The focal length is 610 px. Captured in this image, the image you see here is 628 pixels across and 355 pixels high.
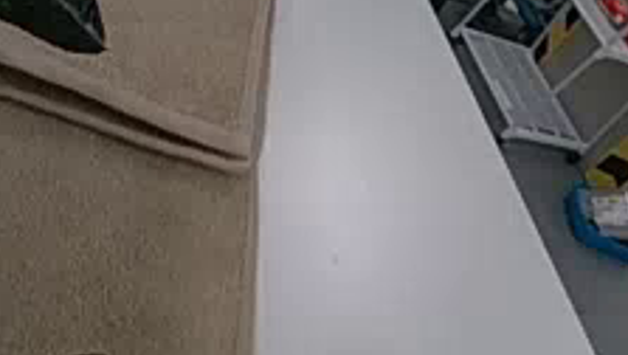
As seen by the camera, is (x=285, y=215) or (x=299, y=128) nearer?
(x=285, y=215)

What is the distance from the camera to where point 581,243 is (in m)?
1.983

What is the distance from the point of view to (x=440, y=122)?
1.630 feet

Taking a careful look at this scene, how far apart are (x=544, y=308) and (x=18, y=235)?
1.075 feet

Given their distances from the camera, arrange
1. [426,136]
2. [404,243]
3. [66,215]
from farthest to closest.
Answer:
[426,136]
[404,243]
[66,215]

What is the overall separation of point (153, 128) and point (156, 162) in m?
0.019

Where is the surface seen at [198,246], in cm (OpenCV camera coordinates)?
(-5.7, 3.5, 30.8)

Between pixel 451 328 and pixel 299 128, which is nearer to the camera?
pixel 451 328

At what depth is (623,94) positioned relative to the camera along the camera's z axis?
2160mm

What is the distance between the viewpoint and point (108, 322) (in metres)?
0.265

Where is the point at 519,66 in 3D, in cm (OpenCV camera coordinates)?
(81.9, -44.2, 240.9)

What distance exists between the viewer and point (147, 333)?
26.9cm

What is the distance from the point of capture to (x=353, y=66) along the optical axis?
19.30 inches

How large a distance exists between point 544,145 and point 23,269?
225.8 centimetres

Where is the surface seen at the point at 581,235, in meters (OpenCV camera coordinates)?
(0.891, 0.192, 1.981)

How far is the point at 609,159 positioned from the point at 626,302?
0.566 meters

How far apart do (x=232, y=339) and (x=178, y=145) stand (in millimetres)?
110

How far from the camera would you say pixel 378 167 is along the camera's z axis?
0.425 meters

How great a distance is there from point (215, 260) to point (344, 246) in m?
0.089

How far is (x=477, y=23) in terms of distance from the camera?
104.09 inches

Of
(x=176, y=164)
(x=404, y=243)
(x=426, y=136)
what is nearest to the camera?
(x=176, y=164)

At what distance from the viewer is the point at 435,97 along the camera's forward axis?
51.9 cm
